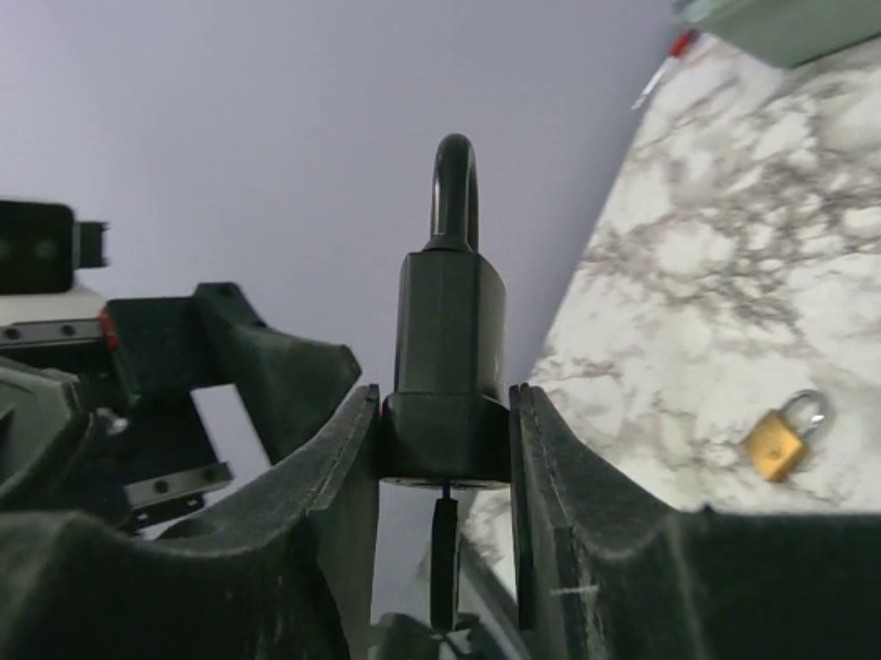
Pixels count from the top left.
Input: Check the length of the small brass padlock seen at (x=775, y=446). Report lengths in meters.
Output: ~0.058 m.
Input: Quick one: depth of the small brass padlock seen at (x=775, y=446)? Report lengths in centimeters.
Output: ~39.0 cm.
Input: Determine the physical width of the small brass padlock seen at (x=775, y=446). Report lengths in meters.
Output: ~0.031 m.
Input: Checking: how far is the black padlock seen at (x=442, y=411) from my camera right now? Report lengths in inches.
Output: ~5.0 in.
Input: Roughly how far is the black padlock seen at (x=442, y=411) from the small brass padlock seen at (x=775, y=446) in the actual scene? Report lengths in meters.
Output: ~0.325 m.
